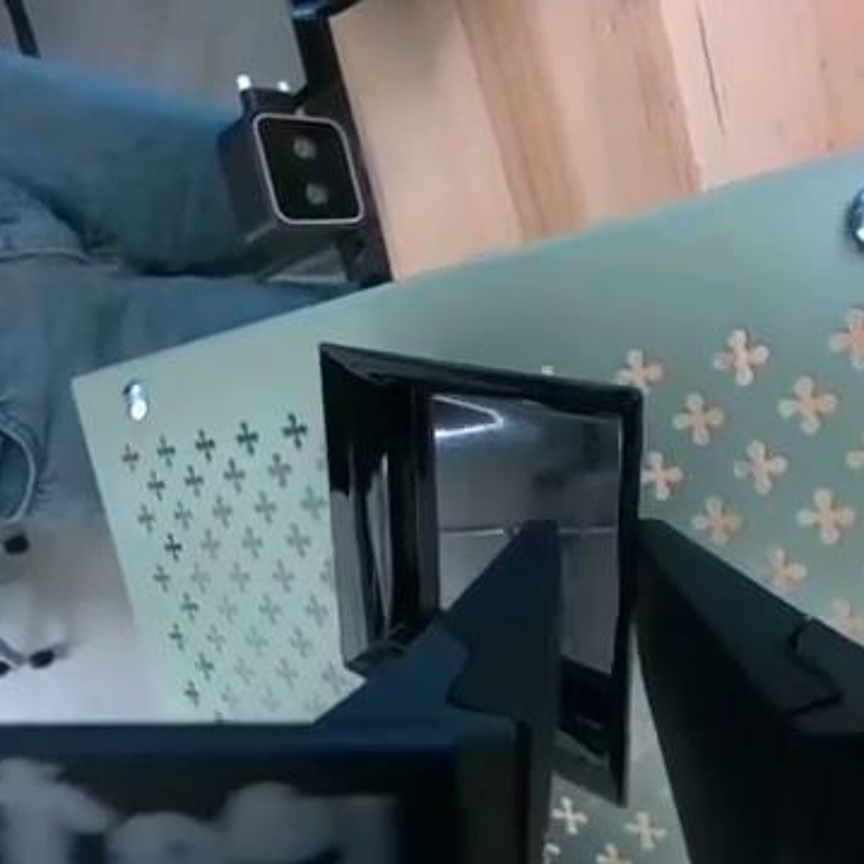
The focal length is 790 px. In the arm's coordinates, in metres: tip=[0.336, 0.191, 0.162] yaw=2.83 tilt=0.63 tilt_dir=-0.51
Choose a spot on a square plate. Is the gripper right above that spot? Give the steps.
Square plate: at (496, 518)
Spot straight below the gripper: (669, 525)
Offset right in the picture: about -0.023 m
Offset up in the picture: about 0.000 m
Picture right, in the arm's axes = (cos(yaw), sin(yaw)) = (cos(2.83), sin(2.83)) = (-0.952, 0.307)
Picture up, in the arm's axes = (-sin(yaw), cos(yaw)) = (-0.307, -0.952)
Move = offset right * picture right + offset up * picture up = -0.023 * (-0.952, 0.307) + 0.000 * (-0.307, -0.952) = (0.022, -0.007) m
Goal = tip + move = (0.336, 0.191) + (0.022, -0.007) = (0.358, 0.184) m
Distance to move = sqrt(0.022^2 + (-0.007)^2) = 0.023 m
Lined up (within 0.02 m)? 0.023 >= 0.02, so no
